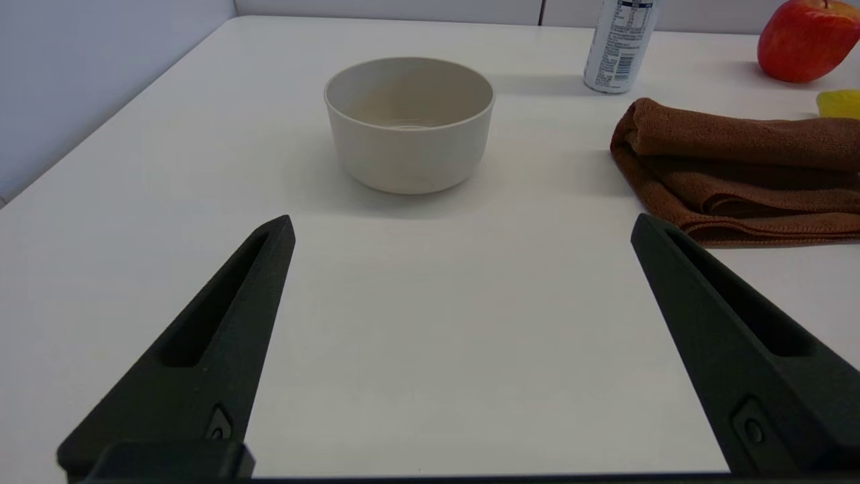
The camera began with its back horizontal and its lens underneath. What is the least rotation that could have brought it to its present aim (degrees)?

47

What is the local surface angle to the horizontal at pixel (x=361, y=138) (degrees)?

83

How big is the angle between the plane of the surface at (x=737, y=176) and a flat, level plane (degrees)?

13

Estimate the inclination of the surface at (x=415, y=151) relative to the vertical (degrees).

10

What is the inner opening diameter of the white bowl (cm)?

10.6

